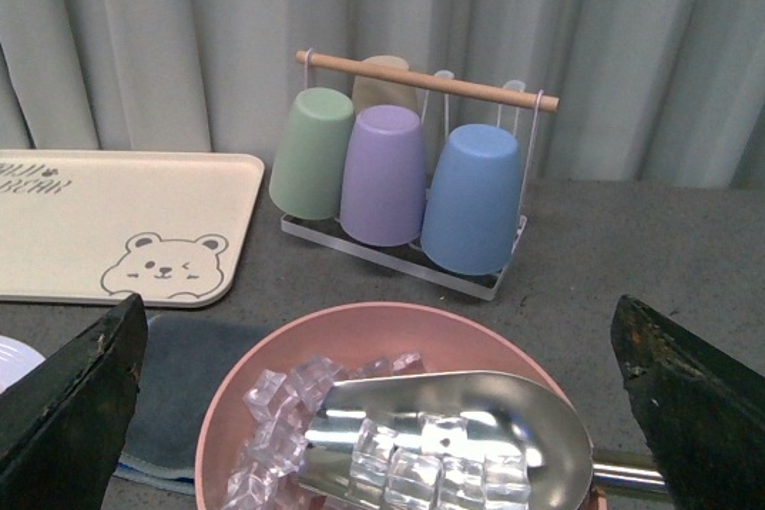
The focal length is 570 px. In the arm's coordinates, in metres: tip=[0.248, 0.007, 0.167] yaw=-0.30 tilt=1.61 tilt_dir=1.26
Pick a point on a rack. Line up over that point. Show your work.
Rack: at (436, 84)
Spot straight below the gripper: below the image
Error right in the image ≈ 0.094 m
Error up in the image ≈ 0.411 m
Image right, in the arm's axes = (cos(yaw), sin(yaw)) = (cos(-0.30), sin(-0.30)) = (0.955, -0.296)
Image up, in the arm's axes = (-sin(yaw), cos(yaw)) = (0.296, 0.955)
Move = error right × image right + error up × image up = 0.094 × (0.955, -0.296) + 0.411 × (0.296, 0.955) = (0.211, 0.365) m
New position = tip + move = (0.248, 0.007) + (0.211, 0.365) = (0.459, 0.372) m
Length of the move = √(0.211² + 0.365²) = 0.422 m
Lined up before moving (within 0.02 m)? 0.422 ≥ 0.02, so no
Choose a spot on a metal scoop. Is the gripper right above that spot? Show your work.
Metal scoop: at (446, 395)
Spot straight below the gripper: below the image
Error right in the image ≈ 0.057 m
Error up in the image ≈ 0.144 m
Image right, in the arm's axes = (cos(yaw), sin(yaw)) = (cos(-0.30), sin(-0.30)) = (0.955, -0.296)
Image up, in the arm's axes = (-sin(yaw), cos(yaw)) = (0.296, 0.955)
Move = error right × image right + error up × image up = 0.057 × (0.955, -0.296) + 0.144 × (0.296, 0.955) = (0.097, 0.121) m
New position = tip + move = (0.248, 0.007) + (0.097, 0.121) = (0.345, 0.128) m
Length of the move = √(0.097² + 0.121²) = 0.155 m
Lined up (within 0.02 m)? 0.155 ≥ 0.02, so no
